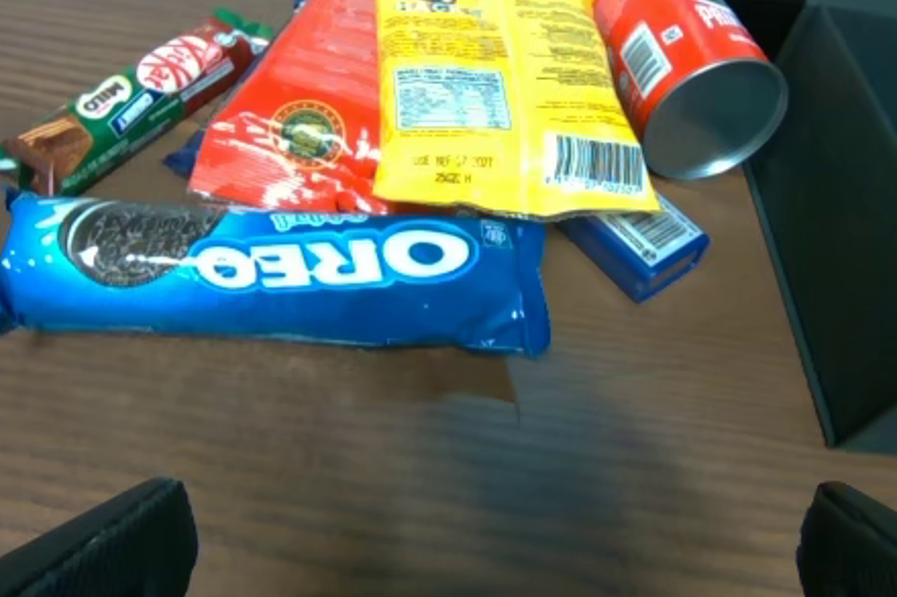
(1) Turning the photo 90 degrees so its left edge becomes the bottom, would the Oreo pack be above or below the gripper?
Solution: below
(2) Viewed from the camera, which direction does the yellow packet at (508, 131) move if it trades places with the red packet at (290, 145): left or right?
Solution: left
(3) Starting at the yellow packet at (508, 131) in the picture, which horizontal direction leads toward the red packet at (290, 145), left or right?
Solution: left
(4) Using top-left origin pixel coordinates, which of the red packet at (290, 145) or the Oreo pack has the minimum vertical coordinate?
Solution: the red packet
